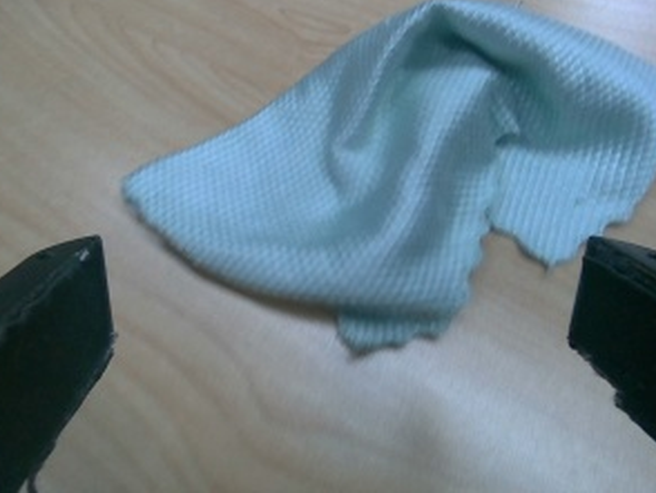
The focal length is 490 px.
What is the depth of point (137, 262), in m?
0.176
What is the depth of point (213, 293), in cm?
17.0
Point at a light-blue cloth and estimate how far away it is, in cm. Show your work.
Pixel: (476, 121)
Opposite edges: (236, 285), (622, 51)
Size in pixels = √((622 − 236)² + (285 − 51)²) = 451 px
True size ≈ 17.4 cm
Depth = focal length × true size ÷ size in pixels = 490 × 17.4 ÷ 451 = 18.9 cm
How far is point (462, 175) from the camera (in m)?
0.175
